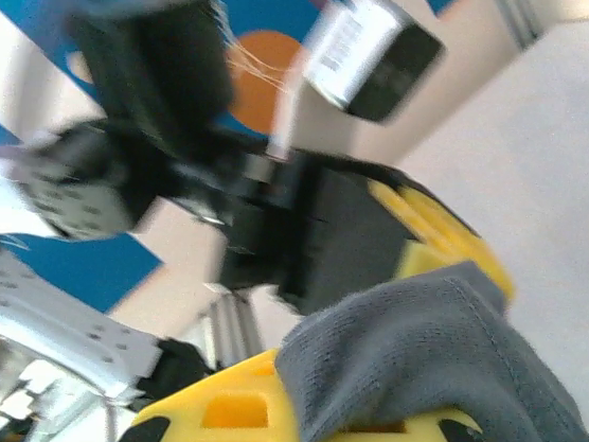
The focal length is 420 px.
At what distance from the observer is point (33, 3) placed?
0.57 metres

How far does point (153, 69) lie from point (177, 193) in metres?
0.07

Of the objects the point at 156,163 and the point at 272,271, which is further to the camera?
the point at 156,163

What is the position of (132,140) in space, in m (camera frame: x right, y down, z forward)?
(-0.089, -0.044, 0.230)

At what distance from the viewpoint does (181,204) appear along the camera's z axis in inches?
9.23

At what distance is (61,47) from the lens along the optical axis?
0.60 meters

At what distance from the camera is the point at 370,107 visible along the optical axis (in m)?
0.18

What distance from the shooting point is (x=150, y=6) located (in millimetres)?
173

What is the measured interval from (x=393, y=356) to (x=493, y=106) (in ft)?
2.23

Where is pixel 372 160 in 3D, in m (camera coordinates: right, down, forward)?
(0.144, -0.111, 0.767)

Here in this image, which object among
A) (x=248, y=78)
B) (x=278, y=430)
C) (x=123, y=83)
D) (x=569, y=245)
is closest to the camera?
(x=278, y=430)

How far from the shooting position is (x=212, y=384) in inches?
2.92

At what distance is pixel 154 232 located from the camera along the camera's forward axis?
71.8 centimetres

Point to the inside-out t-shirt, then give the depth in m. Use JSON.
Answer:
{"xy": [406, 339], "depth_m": 0.069}

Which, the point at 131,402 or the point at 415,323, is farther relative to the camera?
the point at 131,402

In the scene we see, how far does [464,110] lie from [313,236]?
62.6cm

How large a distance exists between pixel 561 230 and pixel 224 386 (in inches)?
17.10

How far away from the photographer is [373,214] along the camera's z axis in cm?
14.5
